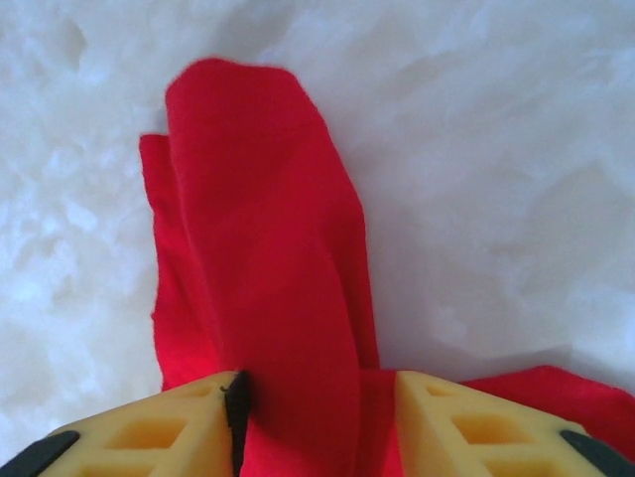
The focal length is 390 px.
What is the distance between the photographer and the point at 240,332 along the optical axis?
0.343ft

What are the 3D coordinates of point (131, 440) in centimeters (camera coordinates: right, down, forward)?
(-3.3, 3.5, 6.8)

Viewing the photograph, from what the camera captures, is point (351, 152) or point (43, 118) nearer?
point (351, 152)

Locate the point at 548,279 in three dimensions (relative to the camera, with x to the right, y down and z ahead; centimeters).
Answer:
(6.2, 1.0, 10.4)

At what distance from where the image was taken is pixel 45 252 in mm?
145

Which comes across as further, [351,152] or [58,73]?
[58,73]

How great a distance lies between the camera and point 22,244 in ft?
0.48

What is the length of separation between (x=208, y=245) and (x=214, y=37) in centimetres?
7.1

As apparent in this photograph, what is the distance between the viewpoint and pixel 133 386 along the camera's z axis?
0.444ft

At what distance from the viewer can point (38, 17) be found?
14.5 cm

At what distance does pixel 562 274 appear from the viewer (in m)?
0.10

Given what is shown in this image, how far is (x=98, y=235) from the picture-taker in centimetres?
13.9

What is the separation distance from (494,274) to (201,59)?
0.11m

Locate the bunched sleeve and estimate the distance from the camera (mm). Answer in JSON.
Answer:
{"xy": [269, 249], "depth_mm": 108}

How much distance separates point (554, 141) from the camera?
10.3cm

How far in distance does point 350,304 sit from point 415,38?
0.08 m

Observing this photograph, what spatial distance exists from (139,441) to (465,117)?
0.11 meters
